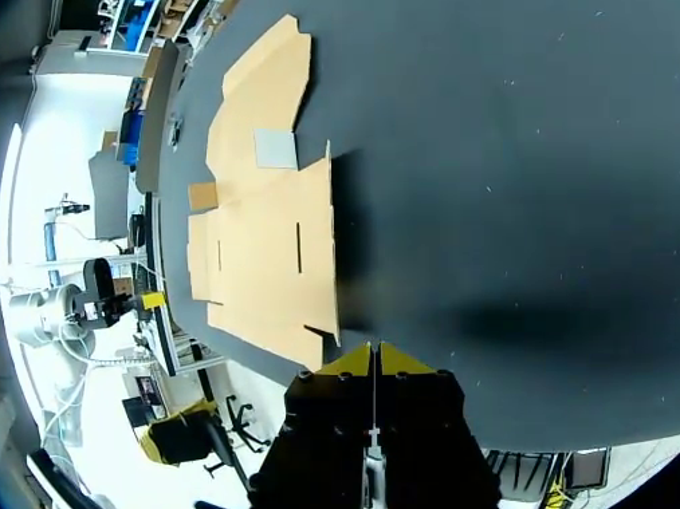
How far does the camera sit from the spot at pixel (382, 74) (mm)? approximately 177 millimetres
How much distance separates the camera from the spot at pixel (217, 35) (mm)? approximately 463 millimetres
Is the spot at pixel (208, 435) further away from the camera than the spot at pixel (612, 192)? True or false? true
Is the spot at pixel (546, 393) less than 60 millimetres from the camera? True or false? false
